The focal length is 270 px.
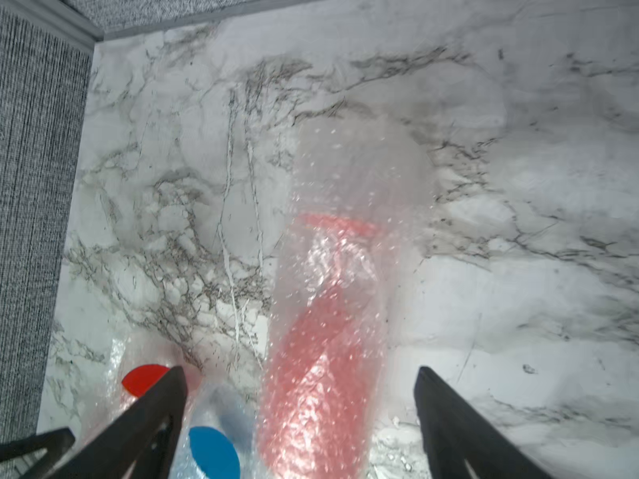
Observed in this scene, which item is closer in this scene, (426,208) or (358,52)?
(426,208)

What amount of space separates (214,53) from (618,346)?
1.518 feet

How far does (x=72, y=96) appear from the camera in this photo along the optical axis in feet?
1.507

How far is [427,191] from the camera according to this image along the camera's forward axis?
0.235m

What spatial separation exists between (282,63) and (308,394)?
307 millimetres

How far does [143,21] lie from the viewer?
0.383m

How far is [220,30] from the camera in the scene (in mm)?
333

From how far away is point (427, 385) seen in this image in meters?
0.091

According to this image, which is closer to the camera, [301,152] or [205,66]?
[301,152]

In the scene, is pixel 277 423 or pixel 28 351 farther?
pixel 28 351

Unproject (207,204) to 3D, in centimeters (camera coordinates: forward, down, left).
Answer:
(32.7, -4.1, 14.2)

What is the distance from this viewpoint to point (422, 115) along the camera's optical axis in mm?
239

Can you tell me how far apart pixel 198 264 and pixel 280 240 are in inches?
4.77

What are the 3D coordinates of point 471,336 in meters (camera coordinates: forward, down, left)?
(0.218, 0.070, -0.117)

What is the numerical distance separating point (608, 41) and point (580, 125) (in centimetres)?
5.5

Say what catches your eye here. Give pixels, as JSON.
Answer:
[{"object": "wrapped glass", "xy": [322, 353]}]

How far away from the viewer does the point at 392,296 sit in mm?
242

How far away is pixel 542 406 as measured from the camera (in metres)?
0.201
